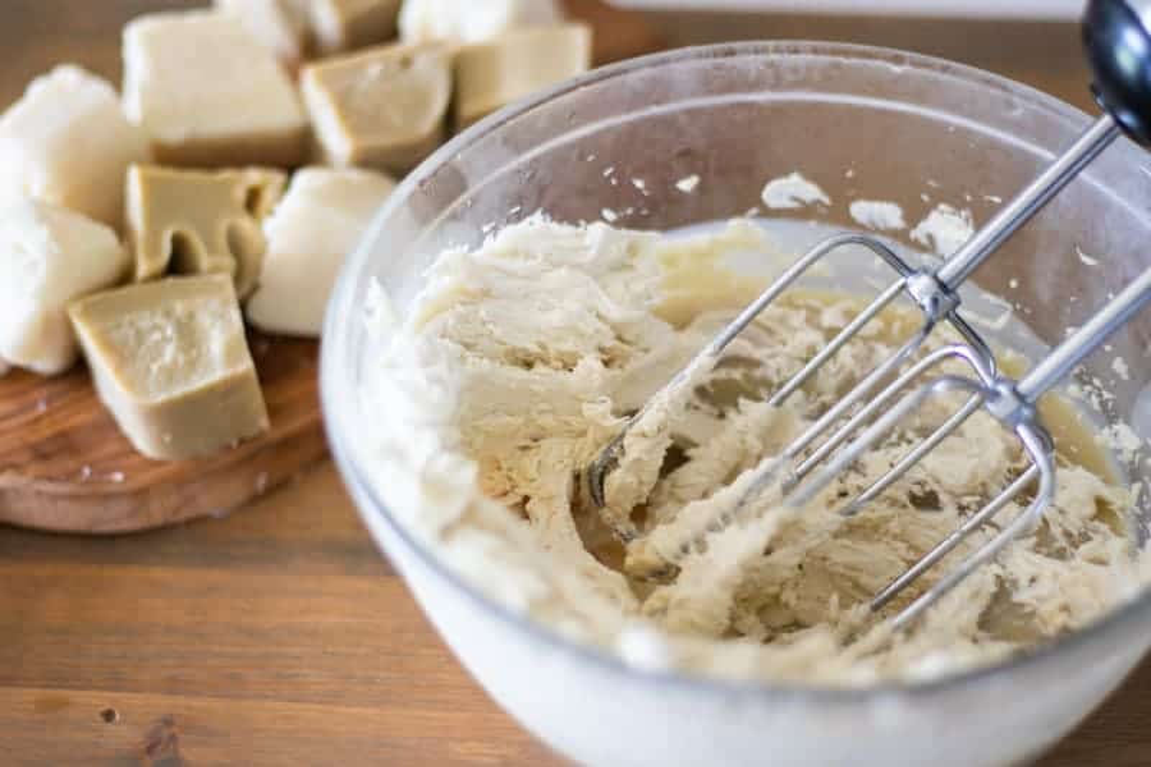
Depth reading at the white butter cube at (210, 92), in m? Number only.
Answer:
0.628
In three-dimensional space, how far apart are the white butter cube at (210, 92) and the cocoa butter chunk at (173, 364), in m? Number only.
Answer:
0.112
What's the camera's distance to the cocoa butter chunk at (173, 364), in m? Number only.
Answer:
0.556
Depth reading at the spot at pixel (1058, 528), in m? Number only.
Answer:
0.490
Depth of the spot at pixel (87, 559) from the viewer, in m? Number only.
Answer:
0.549
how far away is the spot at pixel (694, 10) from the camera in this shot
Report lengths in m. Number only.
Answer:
0.690
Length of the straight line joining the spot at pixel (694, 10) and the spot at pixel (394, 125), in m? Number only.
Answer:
0.128
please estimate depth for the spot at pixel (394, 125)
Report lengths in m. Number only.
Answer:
0.621
